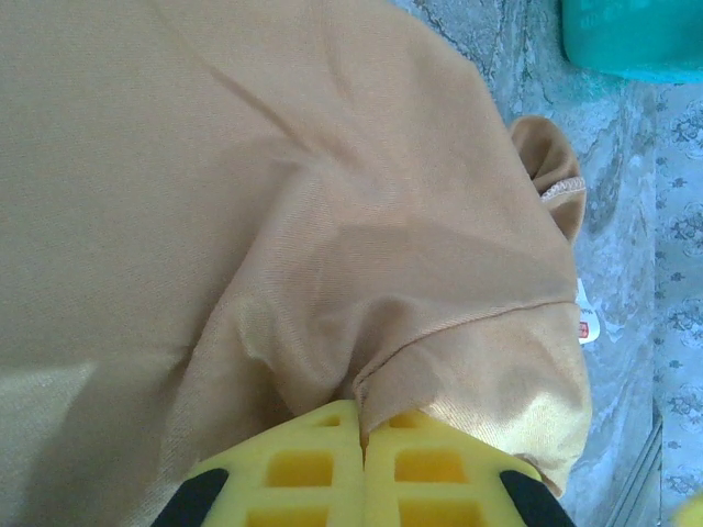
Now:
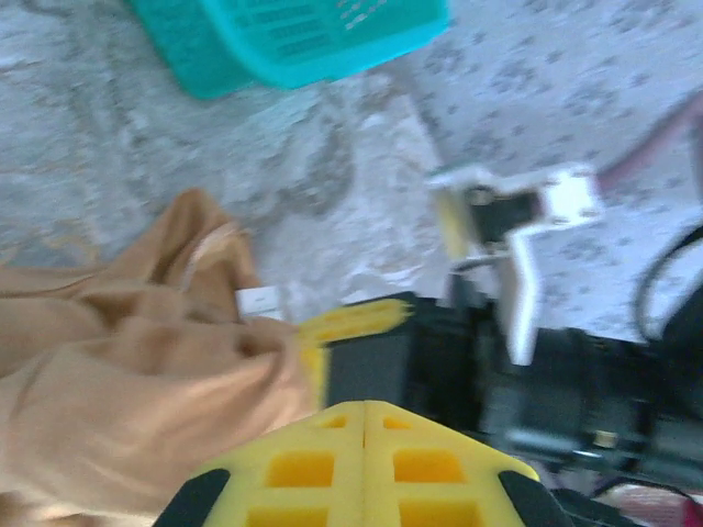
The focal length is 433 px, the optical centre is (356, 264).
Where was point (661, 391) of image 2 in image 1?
out of view
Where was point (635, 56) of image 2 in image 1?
out of view
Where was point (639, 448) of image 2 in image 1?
moved
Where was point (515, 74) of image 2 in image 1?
out of view
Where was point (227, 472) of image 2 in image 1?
on the gripper
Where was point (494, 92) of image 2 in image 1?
out of view
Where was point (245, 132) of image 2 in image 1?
[577, 116]
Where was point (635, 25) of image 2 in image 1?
out of view
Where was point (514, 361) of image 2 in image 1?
out of view
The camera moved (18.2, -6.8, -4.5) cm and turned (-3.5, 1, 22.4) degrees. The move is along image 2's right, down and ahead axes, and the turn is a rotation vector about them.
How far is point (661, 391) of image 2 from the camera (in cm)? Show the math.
Match in image 1: out of view, so can't triangulate
Depth by eye ≈ 16.0 cm
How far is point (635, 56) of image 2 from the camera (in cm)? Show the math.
Match in image 1: out of view, so can't triangulate
Depth by eye ≈ 41.3 cm
